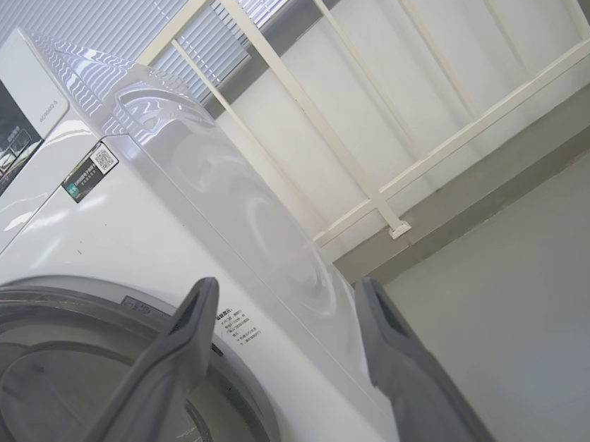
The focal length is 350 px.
- Check whether the distance from the camera to the point at (332, 82) exceeds 200 cm. Answer yes or no.
- no
- camera distance: the point at (482, 407) less than the point at (442, 212)? Answer yes or no.
- yes
- Give me the range from the camera to the point at (528, 144).
- 113 cm
- How far would I have to move to get from the point at (482, 407) to the point at (447, 116) in a straight line?
- 86 cm
- What's the camera's distance to the point at (297, 125)?
- 115 cm
- Determine the distance from the point at (527, 101) to the point at (442, 212).
- 47 cm
- depth of the point at (527, 101)
- 118 cm
- How far back from the lens is the point at (447, 116)?
- 115 cm
